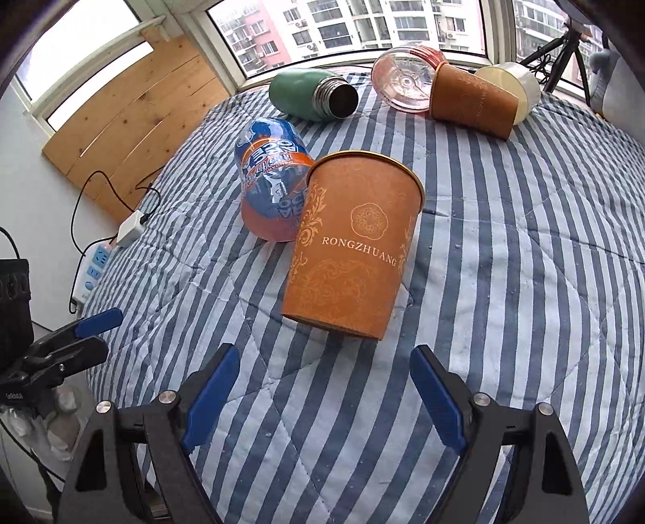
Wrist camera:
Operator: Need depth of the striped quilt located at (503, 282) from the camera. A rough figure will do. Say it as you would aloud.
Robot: thirteen centimetres
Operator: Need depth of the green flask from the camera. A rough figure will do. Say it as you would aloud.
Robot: twenty-three centimetres
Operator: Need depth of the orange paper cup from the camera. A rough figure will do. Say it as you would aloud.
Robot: ten centimetres
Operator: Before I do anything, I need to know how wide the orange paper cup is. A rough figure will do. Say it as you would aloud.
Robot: five centimetres
